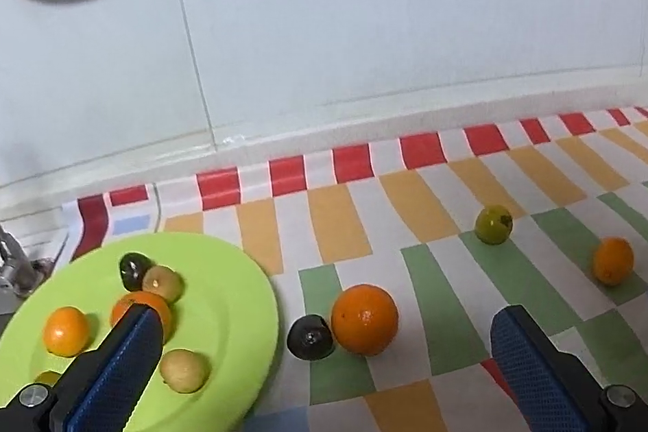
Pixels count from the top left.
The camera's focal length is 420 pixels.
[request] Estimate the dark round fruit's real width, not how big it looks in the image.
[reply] Something like 1.1 inches.
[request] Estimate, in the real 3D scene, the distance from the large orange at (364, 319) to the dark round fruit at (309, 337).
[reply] My estimate is 1.3 inches.
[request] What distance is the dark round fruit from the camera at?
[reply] Looks like 9.0 inches.
